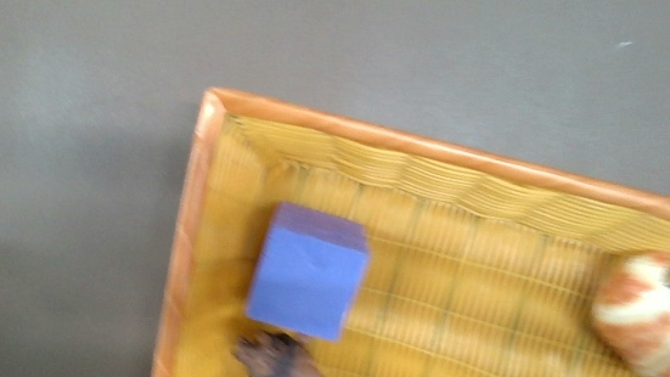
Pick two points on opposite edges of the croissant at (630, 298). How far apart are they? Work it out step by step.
Real size: about 7.0 cm
Opposite edges: (630, 257), (630, 366)
Size in pixels = 366 - 257 = 109 px
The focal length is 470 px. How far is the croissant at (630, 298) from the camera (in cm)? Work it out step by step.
Depth = focal length * real size / size in pixels = 470 * 7.0 / 109 = 30.2 cm
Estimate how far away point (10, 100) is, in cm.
35.8
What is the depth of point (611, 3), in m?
0.298
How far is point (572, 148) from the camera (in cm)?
31.3
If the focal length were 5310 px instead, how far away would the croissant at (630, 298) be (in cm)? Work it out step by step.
Depth = focal length * real size / size in pixels = 5310 * 7.0 / 109 = 341.0 cm
